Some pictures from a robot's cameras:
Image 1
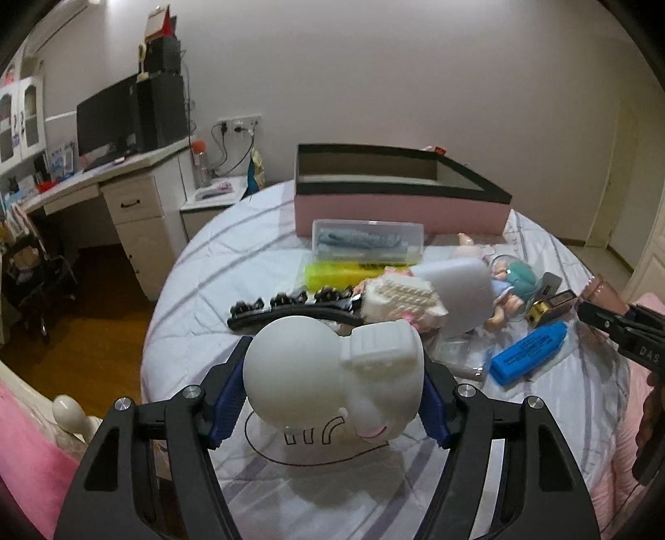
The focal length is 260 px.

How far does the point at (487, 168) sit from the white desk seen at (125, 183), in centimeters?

205.9 cm

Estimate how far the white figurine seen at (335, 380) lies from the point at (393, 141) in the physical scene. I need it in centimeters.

149.5 cm

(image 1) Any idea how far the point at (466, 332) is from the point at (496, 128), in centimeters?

178.9 cm

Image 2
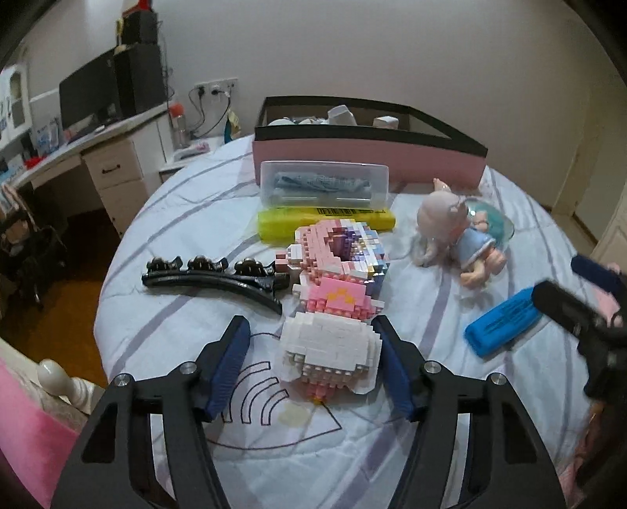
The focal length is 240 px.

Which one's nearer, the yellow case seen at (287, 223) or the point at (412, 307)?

the point at (412, 307)

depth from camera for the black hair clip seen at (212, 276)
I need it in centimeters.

12.8 cm

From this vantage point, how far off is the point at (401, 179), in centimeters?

24.1 cm

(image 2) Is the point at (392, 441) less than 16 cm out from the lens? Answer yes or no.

yes

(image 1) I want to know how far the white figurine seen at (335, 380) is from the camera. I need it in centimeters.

7.9 cm

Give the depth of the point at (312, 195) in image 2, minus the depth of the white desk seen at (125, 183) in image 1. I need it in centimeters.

-58.0 cm

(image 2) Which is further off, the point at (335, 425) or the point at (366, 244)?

the point at (366, 244)

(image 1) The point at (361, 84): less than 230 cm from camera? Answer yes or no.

yes

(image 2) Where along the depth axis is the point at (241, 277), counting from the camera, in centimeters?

12.8 cm

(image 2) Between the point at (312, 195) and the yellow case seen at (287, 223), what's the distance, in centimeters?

2.8 cm

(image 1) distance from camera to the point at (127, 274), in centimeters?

132.6 cm

